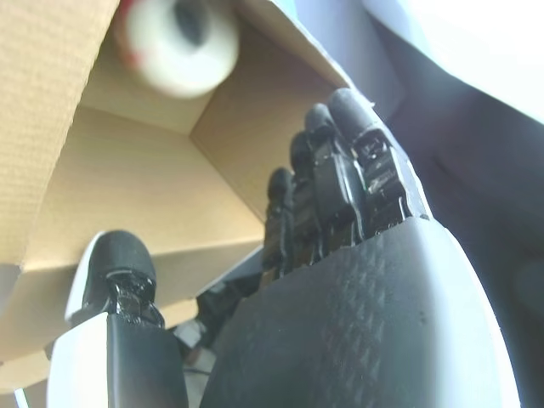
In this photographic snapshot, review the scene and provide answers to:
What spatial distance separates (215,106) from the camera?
31.4 cm
